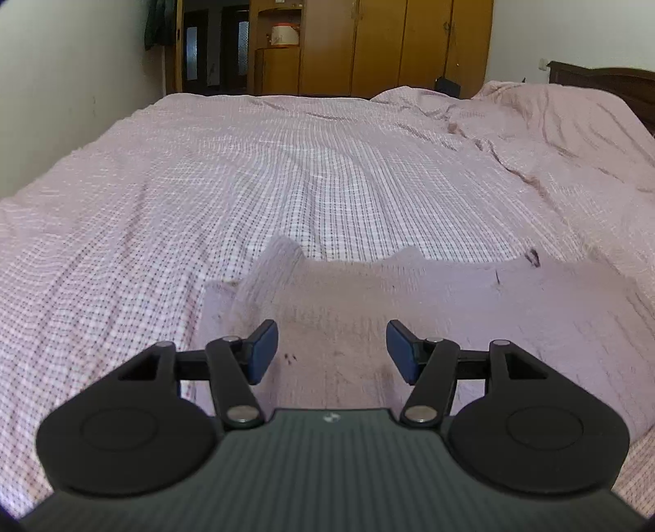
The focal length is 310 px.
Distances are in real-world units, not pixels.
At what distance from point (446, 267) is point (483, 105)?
1.176 meters

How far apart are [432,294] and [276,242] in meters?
0.148

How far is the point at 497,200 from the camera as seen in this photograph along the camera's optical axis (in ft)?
1.432

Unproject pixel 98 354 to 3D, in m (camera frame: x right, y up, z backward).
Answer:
(-0.170, -0.074, -0.164)

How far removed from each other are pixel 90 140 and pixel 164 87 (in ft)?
4.597

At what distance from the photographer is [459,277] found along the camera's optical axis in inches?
10.50

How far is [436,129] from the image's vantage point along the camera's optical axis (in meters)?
0.849

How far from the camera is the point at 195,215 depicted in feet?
1.063

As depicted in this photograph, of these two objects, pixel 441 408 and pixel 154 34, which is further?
pixel 154 34

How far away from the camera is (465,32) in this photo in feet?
6.399

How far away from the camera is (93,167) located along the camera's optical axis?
439mm

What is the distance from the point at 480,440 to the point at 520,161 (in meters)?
0.762

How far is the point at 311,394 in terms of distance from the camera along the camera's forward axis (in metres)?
0.166

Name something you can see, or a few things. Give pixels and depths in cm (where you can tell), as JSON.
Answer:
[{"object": "bed", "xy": [327, 184], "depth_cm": 42.1}, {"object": "pale pink knit garment", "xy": [409, 310], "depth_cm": 22.8}, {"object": "white wall", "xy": [61, 82]}, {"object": "dark headboard", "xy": [605, 82]}]

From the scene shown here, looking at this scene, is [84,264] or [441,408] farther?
[84,264]

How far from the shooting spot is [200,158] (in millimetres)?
475

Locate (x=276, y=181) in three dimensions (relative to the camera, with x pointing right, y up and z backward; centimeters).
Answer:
(-7.8, 9.9, -41.1)
